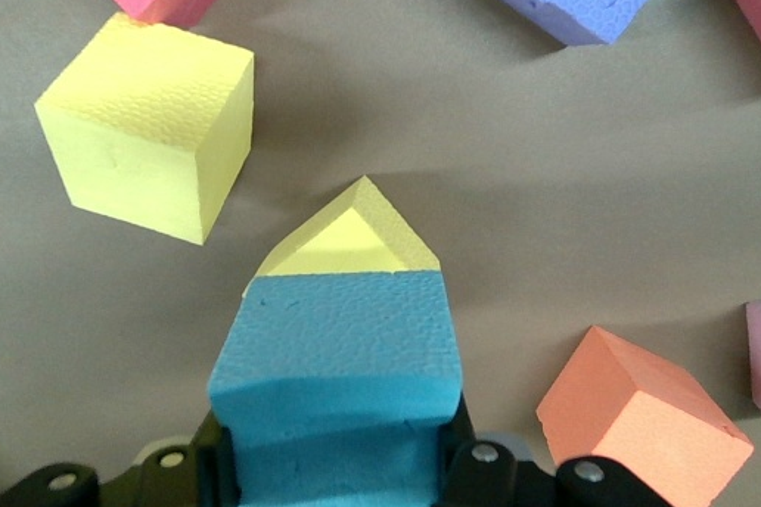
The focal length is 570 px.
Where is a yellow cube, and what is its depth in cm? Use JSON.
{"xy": [146, 118], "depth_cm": 20.5}
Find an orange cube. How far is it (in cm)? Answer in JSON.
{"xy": [621, 404], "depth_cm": 24.2}
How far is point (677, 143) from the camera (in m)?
0.270
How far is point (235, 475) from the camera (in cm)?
13.2
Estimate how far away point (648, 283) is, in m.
0.288
